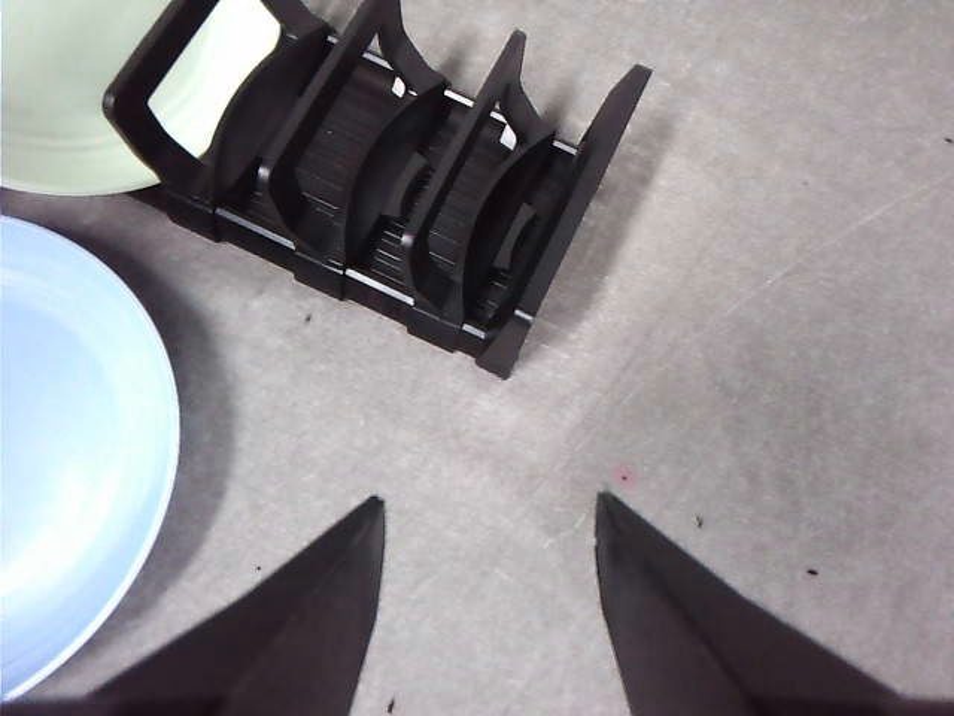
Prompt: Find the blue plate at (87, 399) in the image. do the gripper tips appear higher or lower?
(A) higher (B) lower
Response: (B)

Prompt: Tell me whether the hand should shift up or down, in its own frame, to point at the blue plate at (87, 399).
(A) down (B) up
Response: (A)

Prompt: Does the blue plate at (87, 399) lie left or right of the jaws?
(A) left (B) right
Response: (A)

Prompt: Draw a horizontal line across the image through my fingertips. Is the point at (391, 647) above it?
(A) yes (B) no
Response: (B)

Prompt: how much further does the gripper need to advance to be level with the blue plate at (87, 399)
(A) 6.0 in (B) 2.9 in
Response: (A)

